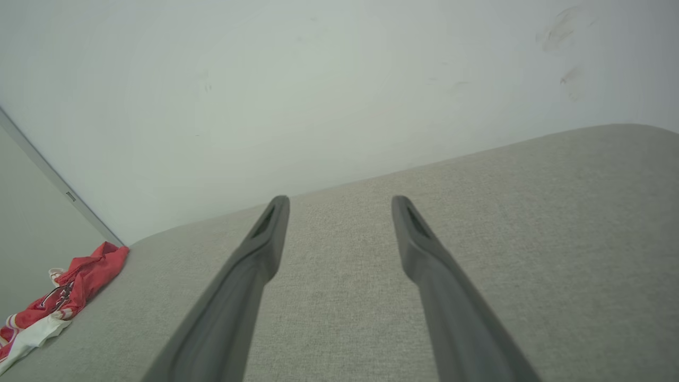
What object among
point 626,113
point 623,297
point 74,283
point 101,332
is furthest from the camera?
point 626,113

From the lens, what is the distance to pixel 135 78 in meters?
0.63

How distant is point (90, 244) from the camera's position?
896 millimetres

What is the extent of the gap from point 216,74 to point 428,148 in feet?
1.75

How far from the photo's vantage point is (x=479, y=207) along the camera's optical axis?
29.8cm

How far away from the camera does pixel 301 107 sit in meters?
0.61

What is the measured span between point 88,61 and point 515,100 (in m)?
1.03

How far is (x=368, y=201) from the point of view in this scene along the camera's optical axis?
39.3 cm

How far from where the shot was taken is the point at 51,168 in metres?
0.83

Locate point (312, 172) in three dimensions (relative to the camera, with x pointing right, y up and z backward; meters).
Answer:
(-0.073, 0.043, -0.696)

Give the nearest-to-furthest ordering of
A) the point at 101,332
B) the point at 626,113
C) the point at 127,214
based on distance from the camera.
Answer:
the point at 101,332
the point at 626,113
the point at 127,214

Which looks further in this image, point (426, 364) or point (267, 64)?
point (267, 64)

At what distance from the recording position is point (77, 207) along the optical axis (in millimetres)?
877

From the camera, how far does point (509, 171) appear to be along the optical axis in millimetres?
339

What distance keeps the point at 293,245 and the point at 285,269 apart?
0.04m

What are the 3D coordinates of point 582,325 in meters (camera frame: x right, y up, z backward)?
(0.169, -0.096, -0.170)

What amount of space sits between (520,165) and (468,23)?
31.4 cm

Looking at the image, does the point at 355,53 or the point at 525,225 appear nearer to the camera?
the point at 525,225

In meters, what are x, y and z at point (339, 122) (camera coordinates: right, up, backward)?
(0.001, 0.157, -0.615)

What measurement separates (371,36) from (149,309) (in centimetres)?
60.5

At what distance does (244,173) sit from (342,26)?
0.45 meters

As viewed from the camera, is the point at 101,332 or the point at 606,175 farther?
the point at 101,332

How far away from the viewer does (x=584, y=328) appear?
168 millimetres
